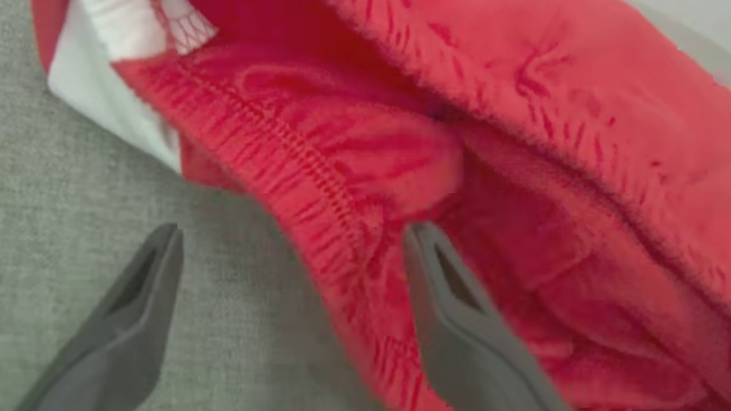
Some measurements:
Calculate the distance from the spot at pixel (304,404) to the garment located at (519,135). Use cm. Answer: 7.5
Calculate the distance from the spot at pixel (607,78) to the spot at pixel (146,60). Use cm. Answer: 10.6
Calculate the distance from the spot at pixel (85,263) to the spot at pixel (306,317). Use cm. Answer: 5.3
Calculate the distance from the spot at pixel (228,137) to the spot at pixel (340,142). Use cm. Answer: 2.4
